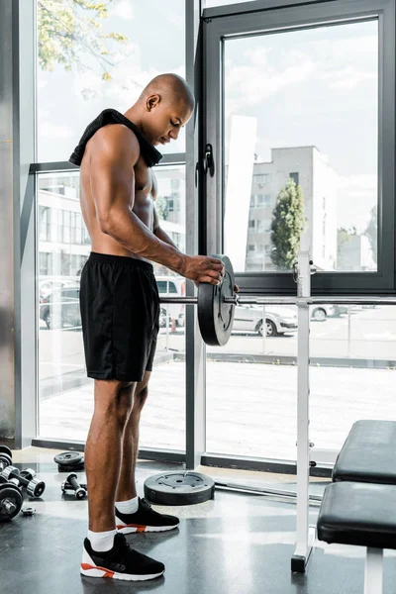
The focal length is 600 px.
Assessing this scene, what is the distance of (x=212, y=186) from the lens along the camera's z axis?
2.81m

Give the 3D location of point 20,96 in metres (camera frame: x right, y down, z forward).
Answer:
(-0.91, -1.03, 3.09)

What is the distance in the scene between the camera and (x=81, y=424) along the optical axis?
3193 mm

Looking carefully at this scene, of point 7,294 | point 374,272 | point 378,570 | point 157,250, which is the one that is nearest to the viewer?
point 378,570

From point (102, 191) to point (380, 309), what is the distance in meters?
1.44

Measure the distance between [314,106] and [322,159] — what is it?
0.78ft

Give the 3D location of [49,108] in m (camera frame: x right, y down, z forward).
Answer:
(-0.79, -1.00, 3.20)

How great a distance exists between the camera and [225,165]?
283 cm

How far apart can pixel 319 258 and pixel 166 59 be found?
1.22 meters

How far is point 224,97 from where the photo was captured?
9.24ft

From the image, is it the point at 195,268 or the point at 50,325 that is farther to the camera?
the point at 50,325

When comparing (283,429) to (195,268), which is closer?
(195,268)

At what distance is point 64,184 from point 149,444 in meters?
1.43

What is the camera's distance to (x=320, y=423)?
2744 mm

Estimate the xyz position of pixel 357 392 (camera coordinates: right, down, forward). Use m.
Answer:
(0.71, 0.43, 2.69)

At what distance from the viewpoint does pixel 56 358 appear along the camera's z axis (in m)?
3.24

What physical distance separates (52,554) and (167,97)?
1.50m

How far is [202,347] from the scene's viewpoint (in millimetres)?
2895

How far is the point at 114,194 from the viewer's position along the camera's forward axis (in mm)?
1700

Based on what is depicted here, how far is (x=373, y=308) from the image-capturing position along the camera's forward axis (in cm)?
263

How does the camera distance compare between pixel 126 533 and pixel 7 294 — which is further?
pixel 7 294

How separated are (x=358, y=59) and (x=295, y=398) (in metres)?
1.51

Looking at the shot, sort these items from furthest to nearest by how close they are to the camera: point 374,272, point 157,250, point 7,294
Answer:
point 7,294, point 374,272, point 157,250
